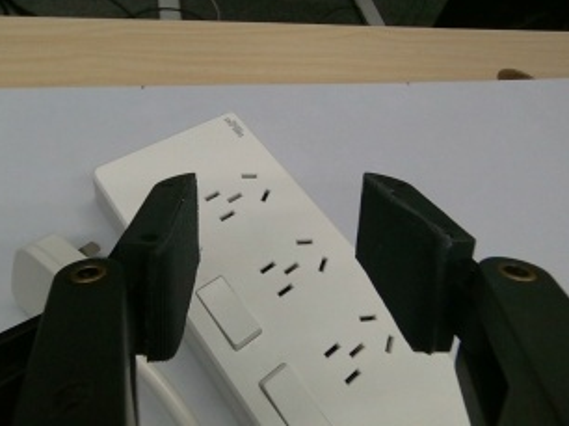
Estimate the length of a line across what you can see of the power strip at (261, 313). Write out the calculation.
Physical size ~ 8.6 cm
Edges: (205, 363), (346, 240)
Size in pixels = sqrt((346 - 205)**2 + (363 - 240)**2) = 187 px
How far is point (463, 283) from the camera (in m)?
0.078
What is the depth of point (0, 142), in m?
0.220
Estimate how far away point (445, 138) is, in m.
0.285
